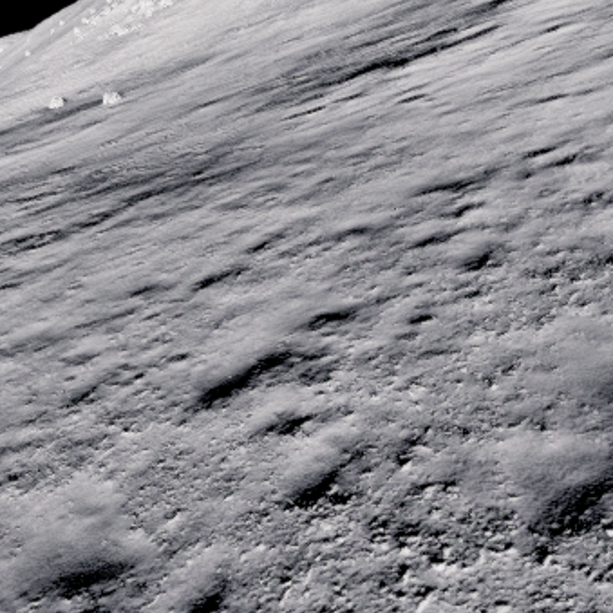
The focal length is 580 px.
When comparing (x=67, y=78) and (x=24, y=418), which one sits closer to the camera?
(x=24, y=418)

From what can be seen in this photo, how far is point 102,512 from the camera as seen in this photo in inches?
240

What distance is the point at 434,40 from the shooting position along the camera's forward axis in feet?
68.5

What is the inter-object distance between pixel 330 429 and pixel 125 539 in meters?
2.30

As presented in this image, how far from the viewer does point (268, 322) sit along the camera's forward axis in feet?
27.3

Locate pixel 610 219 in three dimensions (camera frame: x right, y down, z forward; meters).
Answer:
(4.17, -1.22, 8.13)

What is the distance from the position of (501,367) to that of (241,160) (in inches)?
433

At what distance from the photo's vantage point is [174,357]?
27.0ft

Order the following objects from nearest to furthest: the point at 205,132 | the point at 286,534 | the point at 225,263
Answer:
the point at 286,534 < the point at 225,263 < the point at 205,132

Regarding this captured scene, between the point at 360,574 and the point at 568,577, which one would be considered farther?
the point at 360,574

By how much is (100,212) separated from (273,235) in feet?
22.1

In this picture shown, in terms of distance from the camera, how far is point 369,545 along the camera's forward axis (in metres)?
4.93

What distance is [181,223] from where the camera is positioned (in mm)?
12762

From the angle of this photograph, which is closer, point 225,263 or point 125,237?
point 225,263

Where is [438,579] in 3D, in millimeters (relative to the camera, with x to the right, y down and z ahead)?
(988, 2056, 4531)

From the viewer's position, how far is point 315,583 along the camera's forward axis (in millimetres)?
4775

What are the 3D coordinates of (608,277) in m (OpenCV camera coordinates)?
(3.59, -0.37, 7.07)

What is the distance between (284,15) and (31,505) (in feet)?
126

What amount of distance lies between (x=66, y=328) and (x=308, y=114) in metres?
10.6

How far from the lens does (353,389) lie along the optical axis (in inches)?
261

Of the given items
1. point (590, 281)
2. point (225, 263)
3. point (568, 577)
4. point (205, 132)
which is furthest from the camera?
point (205, 132)

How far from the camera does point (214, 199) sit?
44.1 ft

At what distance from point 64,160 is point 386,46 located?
538 inches
